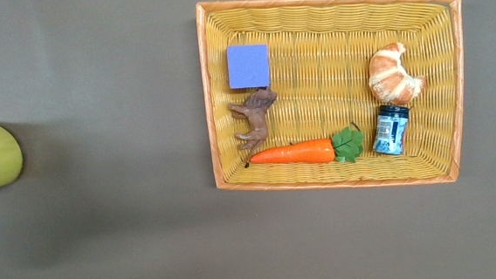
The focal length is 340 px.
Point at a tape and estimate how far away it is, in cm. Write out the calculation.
Location: (5, 155)
Edge pixels: (11, 133), (11, 183)
Size in pixels = 183 - 133 = 50 px
True size ~ 8.5 cm
Distance from the camera = focal length * true size / size in pixels = 340 * 8.5 / 50 = 57.8 cm
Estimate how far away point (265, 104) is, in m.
0.554
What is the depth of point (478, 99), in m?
0.578
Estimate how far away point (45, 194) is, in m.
0.599
